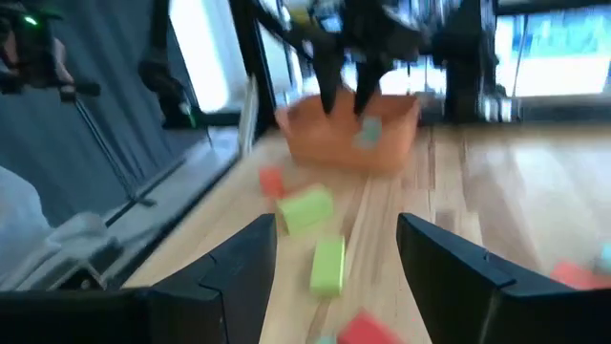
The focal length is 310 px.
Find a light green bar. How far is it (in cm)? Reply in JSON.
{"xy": [326, 280], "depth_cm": 27.9}
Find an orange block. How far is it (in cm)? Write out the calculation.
Location: (270, 173)
Endpoints: (269, 167), (274, 196)
Size in pixels = sqrt((274 - 269)**2 + (196 - 167)**2) = 29 px
Physical size ~ 4.1 cm
Depth = focal length * physical size / size in pixels = 310 * 4.1 / 29 = 43.8 cm
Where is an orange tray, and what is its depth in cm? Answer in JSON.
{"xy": [385, 158], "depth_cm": 41.9}
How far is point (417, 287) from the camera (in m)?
0.090
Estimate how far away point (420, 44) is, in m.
0.327
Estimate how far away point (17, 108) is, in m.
1.518
